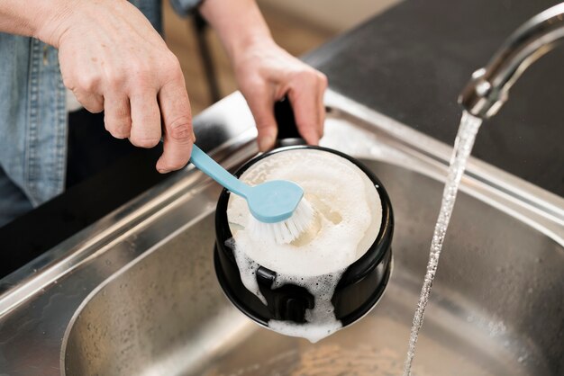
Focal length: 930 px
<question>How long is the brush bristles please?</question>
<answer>0.065 meters</answer>
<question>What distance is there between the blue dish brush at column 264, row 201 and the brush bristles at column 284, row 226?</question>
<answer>0.032 meters</answer>
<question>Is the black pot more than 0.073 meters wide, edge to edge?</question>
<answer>yes</answer>
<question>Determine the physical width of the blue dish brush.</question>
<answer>0.056 meters</answer>
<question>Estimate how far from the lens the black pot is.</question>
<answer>0.904 meters</answer>
